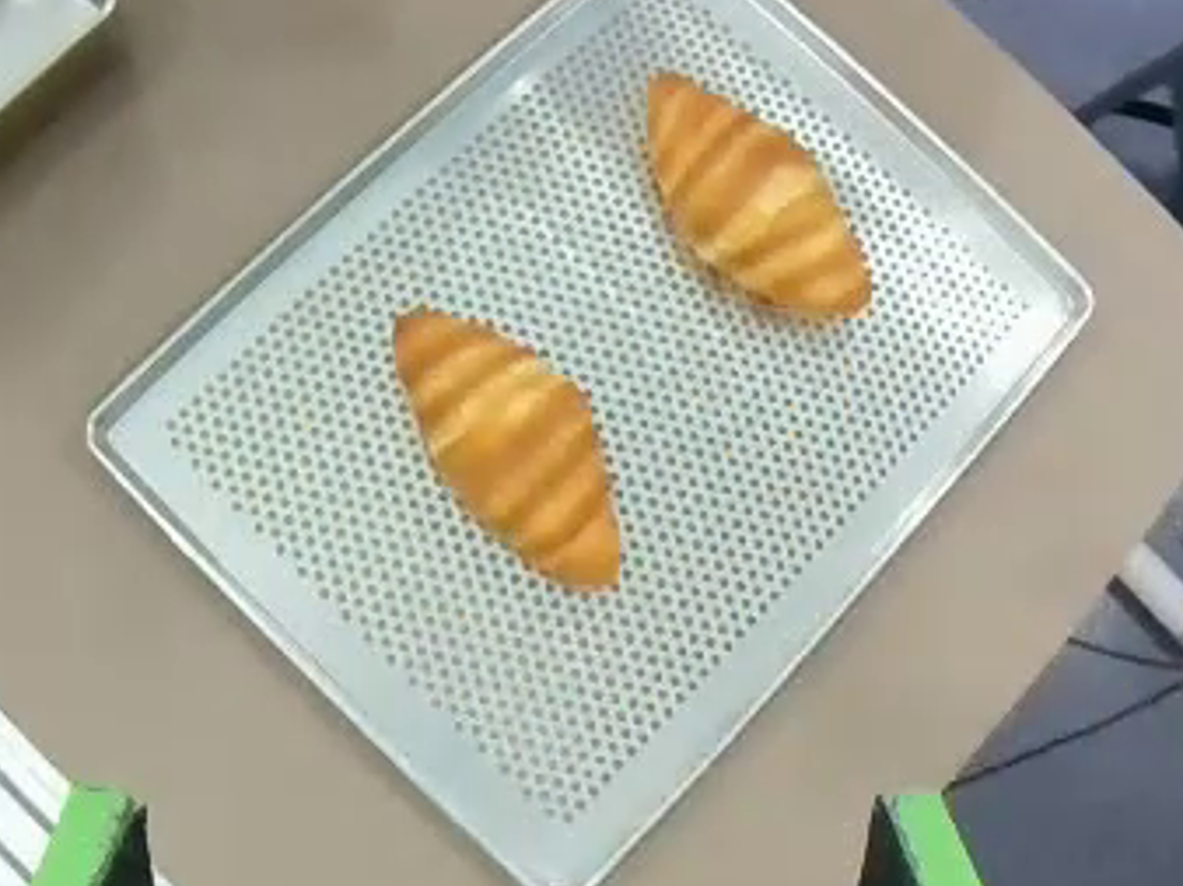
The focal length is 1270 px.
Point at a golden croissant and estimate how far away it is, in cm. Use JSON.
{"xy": [512, 439], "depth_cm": 52.9}
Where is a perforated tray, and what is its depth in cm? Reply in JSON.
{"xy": [782, 450], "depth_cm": 58.6}
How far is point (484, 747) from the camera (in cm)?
54.9
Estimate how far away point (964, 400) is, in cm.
59.7
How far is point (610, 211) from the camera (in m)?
0.603
